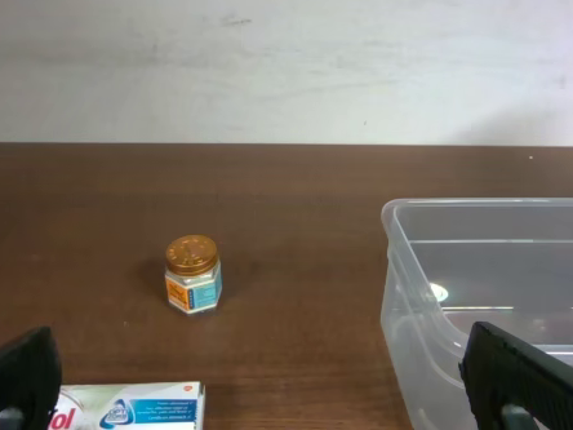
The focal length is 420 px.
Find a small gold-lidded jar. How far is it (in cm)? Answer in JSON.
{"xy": [194, 266], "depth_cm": 31.7}
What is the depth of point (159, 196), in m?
0.498
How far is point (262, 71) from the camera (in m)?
0.588
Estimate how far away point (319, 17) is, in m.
0.553
